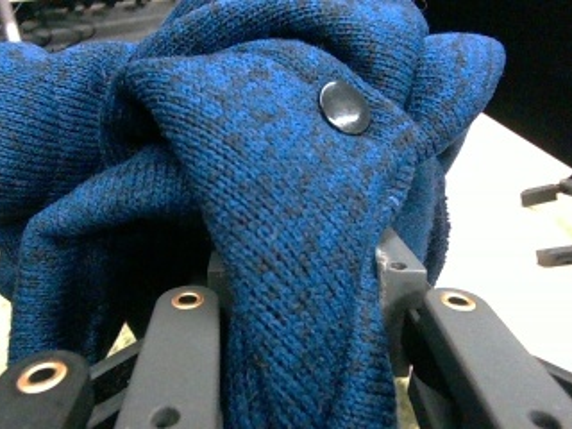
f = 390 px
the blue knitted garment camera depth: 80 mm
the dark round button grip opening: 11 mm
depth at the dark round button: 72 mm
